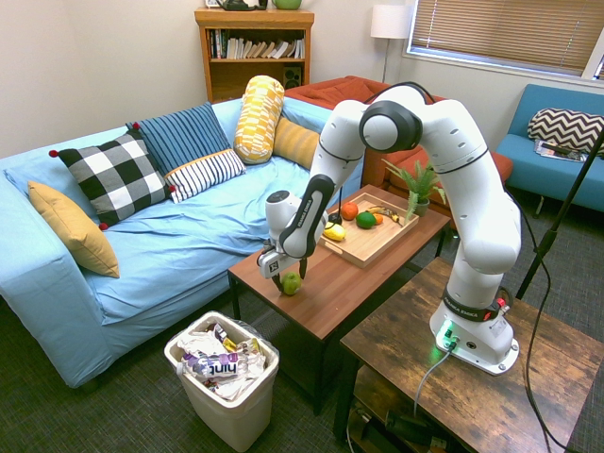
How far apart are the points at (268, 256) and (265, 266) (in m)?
0.03
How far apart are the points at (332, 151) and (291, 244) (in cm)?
26.5
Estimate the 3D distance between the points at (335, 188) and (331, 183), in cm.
1.8
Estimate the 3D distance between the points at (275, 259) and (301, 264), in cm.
12.8
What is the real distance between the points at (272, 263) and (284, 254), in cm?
4.7
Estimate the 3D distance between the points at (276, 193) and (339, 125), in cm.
30.6
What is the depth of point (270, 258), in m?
1.11
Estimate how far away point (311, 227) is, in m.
0.94
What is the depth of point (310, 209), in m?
0.92
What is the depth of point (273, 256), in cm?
111.9
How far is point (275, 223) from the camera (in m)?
1.06
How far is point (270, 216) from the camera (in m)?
1.05
